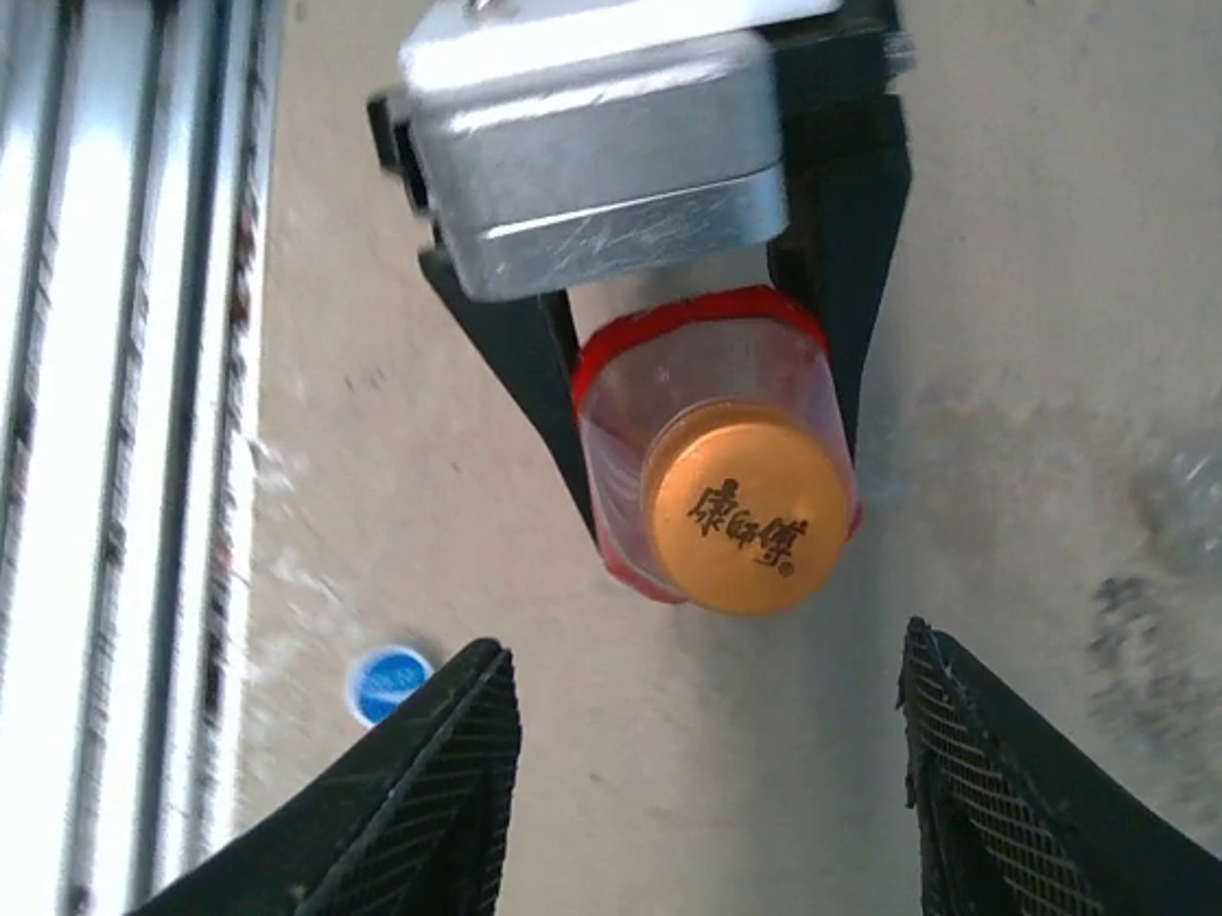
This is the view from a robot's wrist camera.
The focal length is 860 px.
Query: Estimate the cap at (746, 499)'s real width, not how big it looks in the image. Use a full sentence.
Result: From the image, the width of the cap at (746, 499) is estimated at 28 mm.
